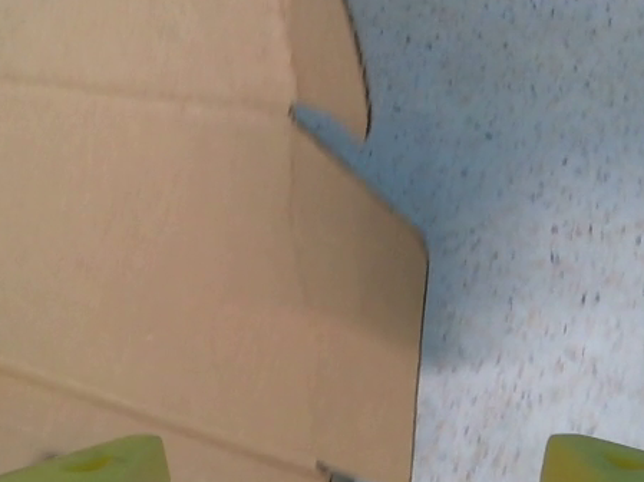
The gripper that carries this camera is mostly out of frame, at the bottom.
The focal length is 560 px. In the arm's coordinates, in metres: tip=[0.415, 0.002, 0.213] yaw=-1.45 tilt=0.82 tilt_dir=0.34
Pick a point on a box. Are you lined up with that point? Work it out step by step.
Box: at (131, 251)
Where the gripper would land, going straight down: (442, 453)
Offset right in the image ~ -0.104 m
Offset up in the image ~ 0.073 m
Image right, in the arm's axes = (cos(yaw), sin(yaw)) = (cos(-1.45), sin(-1.45)) = (0.121, -0.993)
Image up, in the arm's axes = (-sin(yaw), cos(yaw)) = (0.993, 0.121)
Move = offset right * image right + offset up * image up = -0.104 * (0.121, -0.993) + 0.073 * (0.993, 0.121) = (0.060, 0.112) m
Target = tip + move = (0.415, 0.002) + (0.060, 0.112) = (0.475, 0.114) m
Length of the move = sqrt(0.060**2 + 0.112**2) = 0.127 m
Lined up (within 0.02 m)? 0.127 >= 0.02, so no
